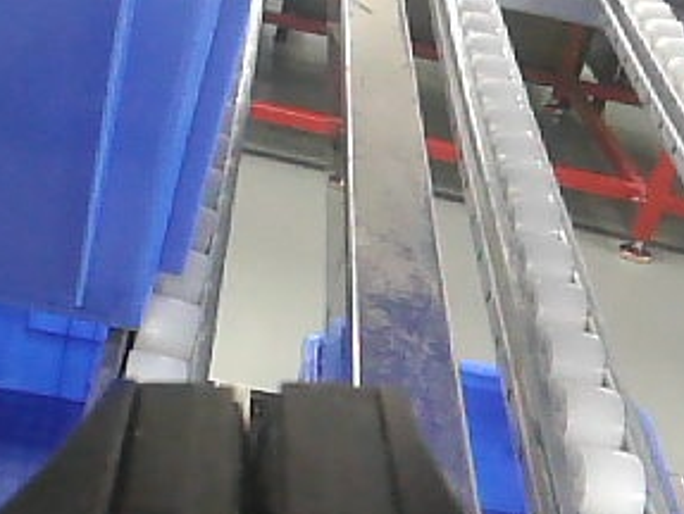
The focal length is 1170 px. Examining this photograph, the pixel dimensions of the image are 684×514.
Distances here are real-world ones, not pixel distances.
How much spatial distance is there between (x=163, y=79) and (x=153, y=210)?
0.169ft

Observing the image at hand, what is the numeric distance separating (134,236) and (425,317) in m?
0.122

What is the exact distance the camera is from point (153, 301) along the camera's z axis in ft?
1.421

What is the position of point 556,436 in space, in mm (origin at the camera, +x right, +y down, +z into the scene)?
(81, 69, 470)

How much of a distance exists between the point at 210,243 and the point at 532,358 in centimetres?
14.5

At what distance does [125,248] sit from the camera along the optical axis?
398 millimetres

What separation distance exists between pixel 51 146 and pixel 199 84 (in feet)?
0.169

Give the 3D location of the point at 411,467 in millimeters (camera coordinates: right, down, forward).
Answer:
(6, 18, 104)

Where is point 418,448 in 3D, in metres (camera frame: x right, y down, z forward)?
(0.007, 0.017, 0.107)

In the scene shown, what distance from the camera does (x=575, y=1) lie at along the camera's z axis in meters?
1.061

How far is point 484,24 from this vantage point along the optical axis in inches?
33.51

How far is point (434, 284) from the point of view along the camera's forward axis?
480mm

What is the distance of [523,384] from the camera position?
0.507 metres

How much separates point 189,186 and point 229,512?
314 mm

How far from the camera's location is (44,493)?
94 millimetres

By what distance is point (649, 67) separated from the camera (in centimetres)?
88.2

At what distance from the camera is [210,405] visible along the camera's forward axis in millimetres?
112
